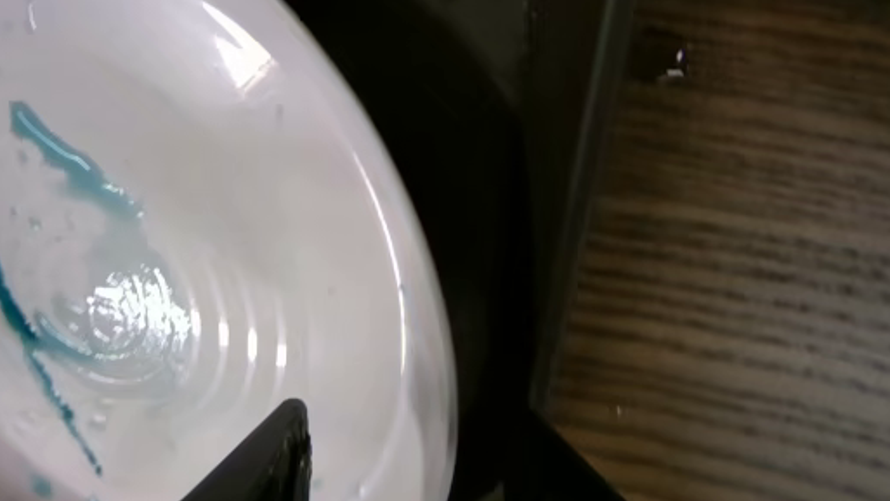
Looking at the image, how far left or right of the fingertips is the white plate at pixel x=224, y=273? left 3.7 cm
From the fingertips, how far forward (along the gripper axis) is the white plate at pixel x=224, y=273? 2.8 cm
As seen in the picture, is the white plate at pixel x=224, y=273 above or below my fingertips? above
